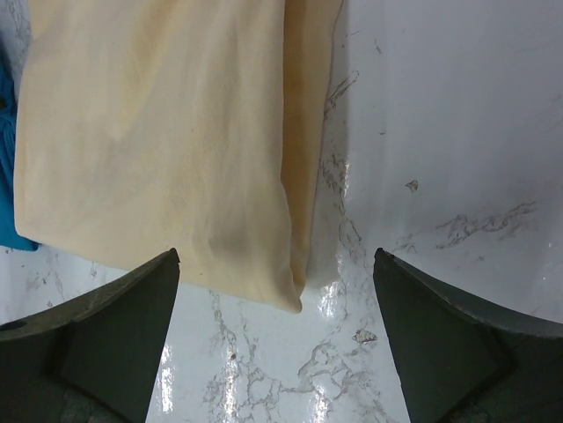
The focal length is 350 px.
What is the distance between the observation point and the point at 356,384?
0.609 feet

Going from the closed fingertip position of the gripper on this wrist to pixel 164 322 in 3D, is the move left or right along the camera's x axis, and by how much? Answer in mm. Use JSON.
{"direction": "left", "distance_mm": 42}

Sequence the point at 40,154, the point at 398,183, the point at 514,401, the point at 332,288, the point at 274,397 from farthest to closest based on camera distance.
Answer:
1. the point at 40,154
2. the point at 274,397
3. the point at 332,288
4. the point at 398,183
5. the point at 514,401

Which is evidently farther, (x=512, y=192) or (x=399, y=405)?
(x=399, y=405)

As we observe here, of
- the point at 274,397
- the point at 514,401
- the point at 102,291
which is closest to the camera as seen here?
the point at 514,401

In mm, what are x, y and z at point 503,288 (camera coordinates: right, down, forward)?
(94, 32, 142)

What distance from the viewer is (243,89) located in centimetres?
14.1

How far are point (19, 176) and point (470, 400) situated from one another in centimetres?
31.3

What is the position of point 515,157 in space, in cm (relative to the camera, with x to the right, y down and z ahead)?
(9.2, -2.2, 13.3)

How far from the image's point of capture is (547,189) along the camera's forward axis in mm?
130

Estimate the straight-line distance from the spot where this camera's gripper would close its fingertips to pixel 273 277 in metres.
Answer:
0.013

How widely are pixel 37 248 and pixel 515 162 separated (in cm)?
40.7

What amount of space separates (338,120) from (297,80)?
0.028 metres

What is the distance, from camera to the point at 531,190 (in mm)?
132

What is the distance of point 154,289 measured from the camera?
0.120 m

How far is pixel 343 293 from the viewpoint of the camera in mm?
181

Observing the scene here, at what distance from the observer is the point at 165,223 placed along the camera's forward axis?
0.574ft

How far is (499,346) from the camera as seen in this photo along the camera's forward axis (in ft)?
0.214

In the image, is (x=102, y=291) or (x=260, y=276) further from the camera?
(x=260, y=276)

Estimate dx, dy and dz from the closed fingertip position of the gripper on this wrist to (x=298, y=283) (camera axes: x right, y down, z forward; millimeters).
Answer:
(12, 16, 31)

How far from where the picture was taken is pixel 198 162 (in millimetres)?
157

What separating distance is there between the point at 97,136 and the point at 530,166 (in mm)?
234

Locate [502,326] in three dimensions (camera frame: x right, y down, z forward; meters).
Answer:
(0.046, 0.024, 0.071)

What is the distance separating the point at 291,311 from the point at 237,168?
0.244 feet

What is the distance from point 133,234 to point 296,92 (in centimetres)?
11.6

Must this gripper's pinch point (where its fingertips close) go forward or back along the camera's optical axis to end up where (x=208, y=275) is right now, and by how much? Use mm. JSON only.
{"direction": "forward", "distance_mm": 27}

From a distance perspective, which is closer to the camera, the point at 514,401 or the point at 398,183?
the point at 514,401
